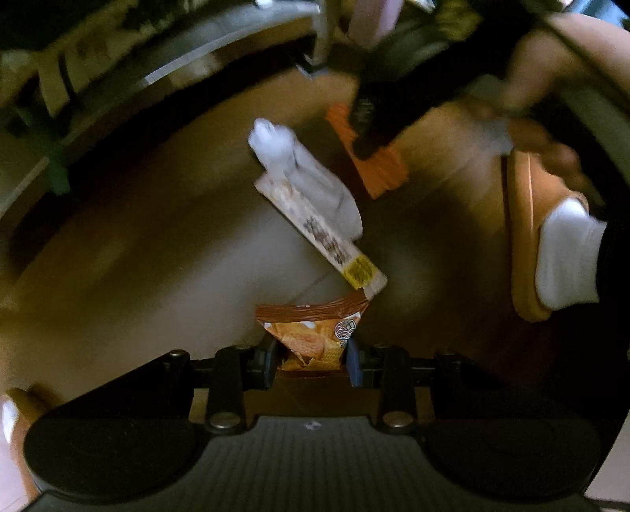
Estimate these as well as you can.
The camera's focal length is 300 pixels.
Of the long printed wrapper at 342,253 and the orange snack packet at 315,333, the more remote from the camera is the long printed wrapper.
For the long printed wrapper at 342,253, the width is 2.2 centimetres.
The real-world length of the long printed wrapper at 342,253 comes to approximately 15.0 centimetres.
